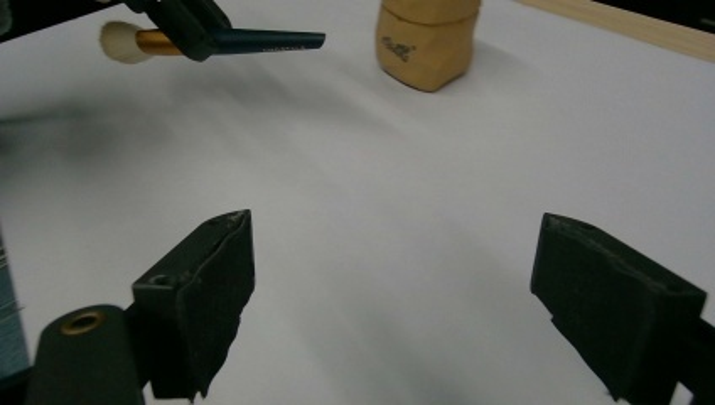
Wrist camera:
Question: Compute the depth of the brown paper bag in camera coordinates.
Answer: About 27.7 cm from the camera.

